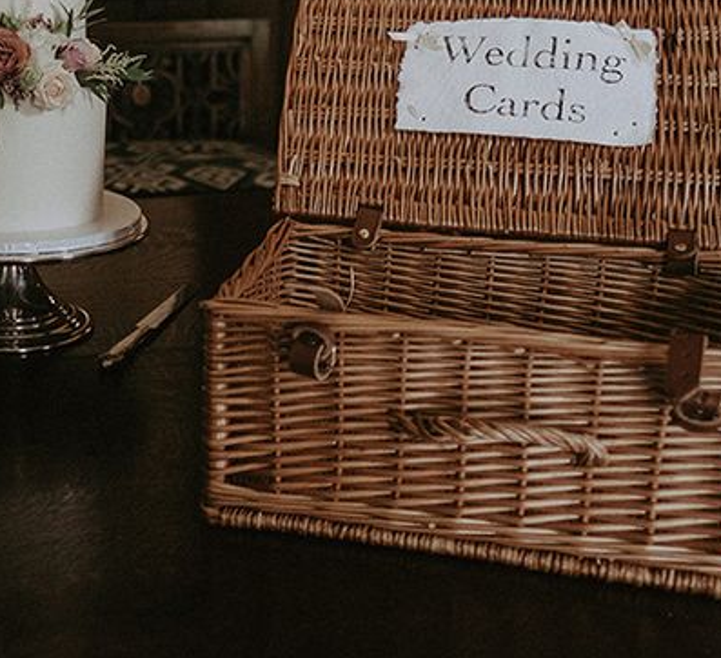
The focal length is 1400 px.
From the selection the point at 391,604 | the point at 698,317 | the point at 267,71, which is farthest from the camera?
the point at 267,71

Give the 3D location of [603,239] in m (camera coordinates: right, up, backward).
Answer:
(0.27, 0.10, -1.59)

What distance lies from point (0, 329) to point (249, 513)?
60cm

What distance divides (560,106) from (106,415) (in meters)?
0.62

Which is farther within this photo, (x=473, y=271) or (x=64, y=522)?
(x=473, y=271)

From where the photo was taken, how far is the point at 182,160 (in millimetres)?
4102

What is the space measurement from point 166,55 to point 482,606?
3402mm

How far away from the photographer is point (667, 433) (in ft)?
3.97

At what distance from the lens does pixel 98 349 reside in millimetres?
1767

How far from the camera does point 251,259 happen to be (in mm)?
1484

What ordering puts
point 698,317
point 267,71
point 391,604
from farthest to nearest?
point 267,71
point 698,317
point 391,604

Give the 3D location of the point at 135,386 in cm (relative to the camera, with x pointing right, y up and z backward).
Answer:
(-27, -7, -166)

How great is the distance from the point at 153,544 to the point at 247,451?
0.40 ft

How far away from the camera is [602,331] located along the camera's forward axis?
1665mm

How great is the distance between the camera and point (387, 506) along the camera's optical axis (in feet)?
4.20

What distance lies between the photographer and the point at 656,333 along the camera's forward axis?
1.65 meters

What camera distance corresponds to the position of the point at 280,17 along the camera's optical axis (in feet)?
15.0

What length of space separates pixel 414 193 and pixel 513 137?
0.13m

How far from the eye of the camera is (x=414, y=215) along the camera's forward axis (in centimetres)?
163

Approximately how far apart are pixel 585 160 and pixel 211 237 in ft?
2.89

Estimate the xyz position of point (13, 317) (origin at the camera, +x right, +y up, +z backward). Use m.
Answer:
(-0.44, 0.01, -1.77)

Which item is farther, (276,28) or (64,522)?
(276,28)

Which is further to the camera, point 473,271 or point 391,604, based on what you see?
point 473,271
